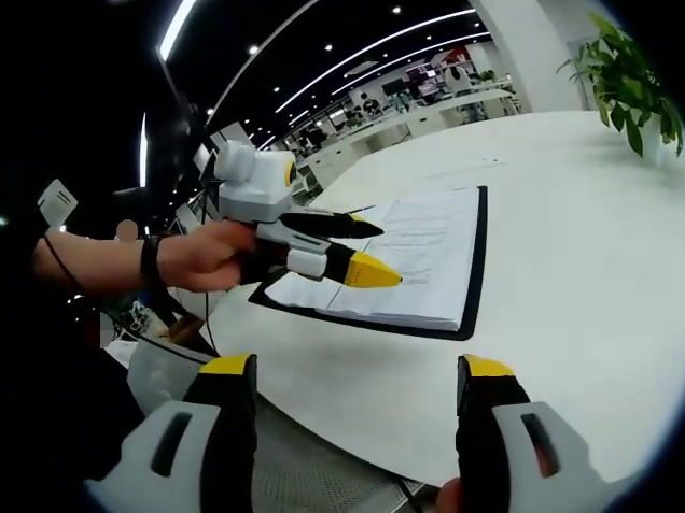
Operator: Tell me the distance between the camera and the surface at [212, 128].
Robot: From where the picture was taken, the surface at [212, 128] is about 3.88 metres away.
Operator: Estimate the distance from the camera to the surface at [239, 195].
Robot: The surface at [239, 195] is at a depth of 0.19 metres.
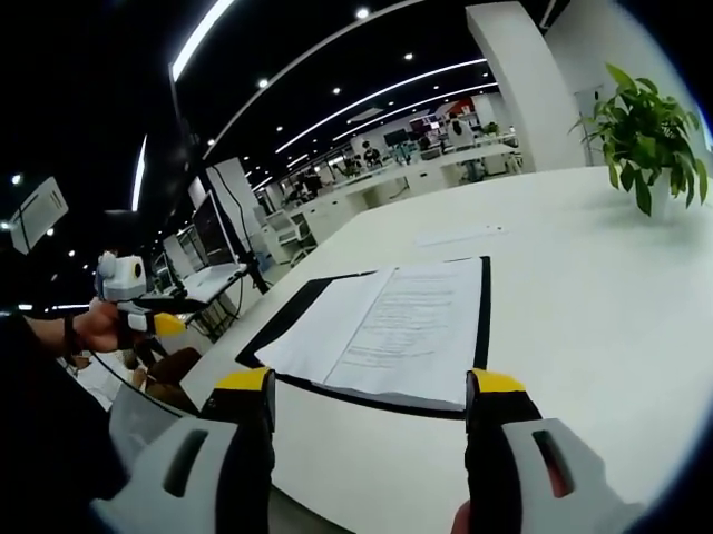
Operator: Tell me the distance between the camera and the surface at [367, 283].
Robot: From where the picture was taken, the surface at [367, 283] is about 0.51 metres away.
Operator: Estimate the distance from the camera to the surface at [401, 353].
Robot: The surface at [401, 353] is at a depth of 0.29 metres.
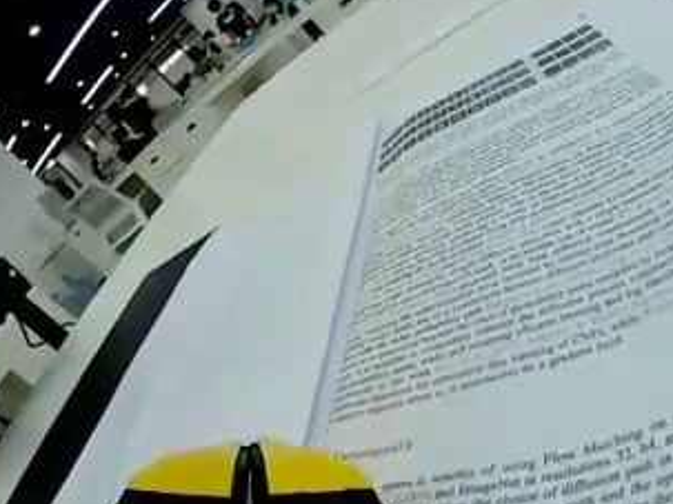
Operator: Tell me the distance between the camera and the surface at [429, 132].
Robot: From where the picture was taken, the surface at [429, 132] is about 0.22 metres away.
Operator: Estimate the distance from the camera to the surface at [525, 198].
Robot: The surface at [525, 198] is at a depth of 0.14 metres.
